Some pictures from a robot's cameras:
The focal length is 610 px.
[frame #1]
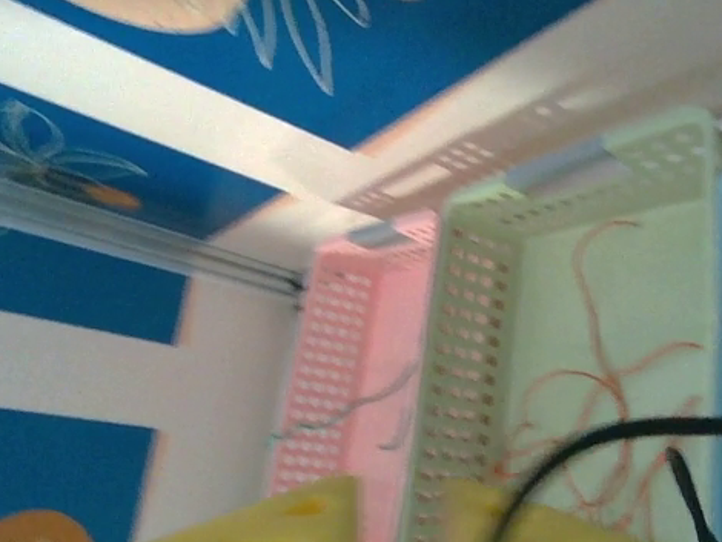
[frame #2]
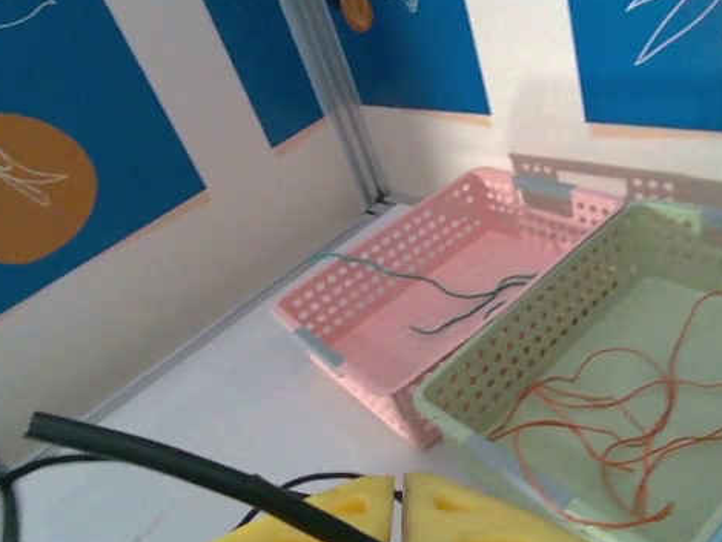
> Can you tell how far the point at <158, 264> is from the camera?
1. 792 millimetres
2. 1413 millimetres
1
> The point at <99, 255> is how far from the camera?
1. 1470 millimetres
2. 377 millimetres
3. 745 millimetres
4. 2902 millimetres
3
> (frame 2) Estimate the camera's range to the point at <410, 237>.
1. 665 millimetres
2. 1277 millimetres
1
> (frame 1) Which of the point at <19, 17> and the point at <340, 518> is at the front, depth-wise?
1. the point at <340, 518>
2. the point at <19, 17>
1
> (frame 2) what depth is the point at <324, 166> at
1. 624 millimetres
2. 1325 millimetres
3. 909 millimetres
3
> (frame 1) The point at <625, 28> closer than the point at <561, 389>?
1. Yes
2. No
1
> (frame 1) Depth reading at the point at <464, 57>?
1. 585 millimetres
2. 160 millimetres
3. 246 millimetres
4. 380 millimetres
4
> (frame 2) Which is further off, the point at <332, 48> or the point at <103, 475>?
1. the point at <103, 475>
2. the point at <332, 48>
2
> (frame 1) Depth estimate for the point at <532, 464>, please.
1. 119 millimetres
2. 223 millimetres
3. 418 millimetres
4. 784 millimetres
3
